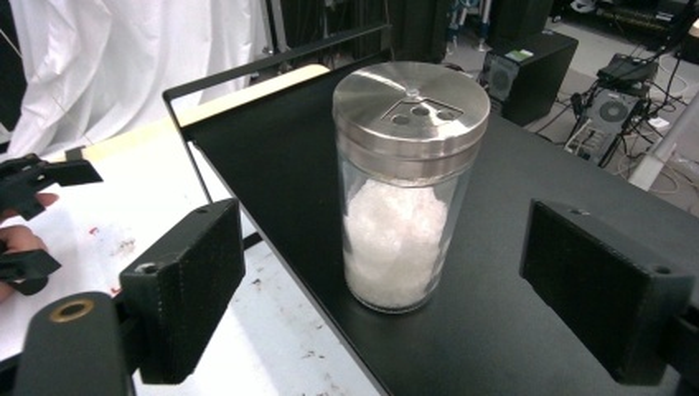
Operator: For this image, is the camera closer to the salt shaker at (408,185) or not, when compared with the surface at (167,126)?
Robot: yes
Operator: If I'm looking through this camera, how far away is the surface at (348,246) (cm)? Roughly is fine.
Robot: 15 centimeters
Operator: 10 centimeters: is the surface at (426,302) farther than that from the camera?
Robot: yes
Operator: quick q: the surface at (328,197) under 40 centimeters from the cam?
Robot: yes
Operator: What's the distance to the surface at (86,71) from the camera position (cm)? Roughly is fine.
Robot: 142 centimeters
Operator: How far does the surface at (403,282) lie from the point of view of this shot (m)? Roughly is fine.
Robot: 0.15 meters
